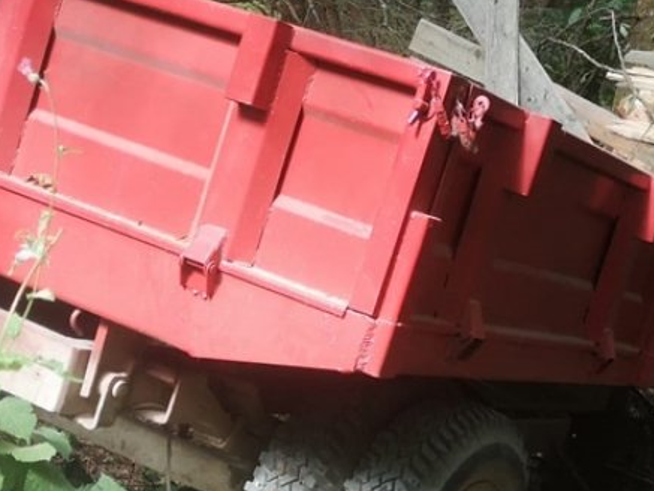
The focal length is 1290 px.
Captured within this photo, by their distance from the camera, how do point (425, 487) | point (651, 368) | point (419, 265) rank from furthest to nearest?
point (651, 368), point (425, 487), point (419, 265)

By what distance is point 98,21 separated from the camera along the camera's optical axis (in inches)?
139

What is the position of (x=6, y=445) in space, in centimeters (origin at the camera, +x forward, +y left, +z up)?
(337, 82, -51)

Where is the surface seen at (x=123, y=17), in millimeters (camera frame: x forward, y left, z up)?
(3494, 527, 593)

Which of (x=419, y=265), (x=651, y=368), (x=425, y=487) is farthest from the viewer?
(x=651, y=368)

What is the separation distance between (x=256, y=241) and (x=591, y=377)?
1596 mm

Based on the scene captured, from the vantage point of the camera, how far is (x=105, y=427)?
358 centimetres

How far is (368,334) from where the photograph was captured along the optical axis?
9.98 ft

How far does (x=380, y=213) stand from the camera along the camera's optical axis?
3.10m

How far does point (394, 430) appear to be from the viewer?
12.2 ft

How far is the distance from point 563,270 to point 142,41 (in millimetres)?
1454

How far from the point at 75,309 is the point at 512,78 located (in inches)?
85.5

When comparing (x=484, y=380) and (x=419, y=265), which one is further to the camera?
(x=484, y=380)

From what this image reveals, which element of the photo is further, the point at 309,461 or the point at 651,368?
the point at 651,368

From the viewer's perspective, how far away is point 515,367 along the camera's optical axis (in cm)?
381

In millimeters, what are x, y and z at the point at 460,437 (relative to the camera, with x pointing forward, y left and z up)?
(3794, -396, -572)

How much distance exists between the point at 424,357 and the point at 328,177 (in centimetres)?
51

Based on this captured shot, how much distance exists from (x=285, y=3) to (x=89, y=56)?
552 centimetres

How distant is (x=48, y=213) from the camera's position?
2.86 metres

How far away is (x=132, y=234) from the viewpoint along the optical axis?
3339 mm

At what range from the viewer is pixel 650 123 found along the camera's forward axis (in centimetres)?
573

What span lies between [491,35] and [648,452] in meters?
2.01

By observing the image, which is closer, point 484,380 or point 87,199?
point 87,199
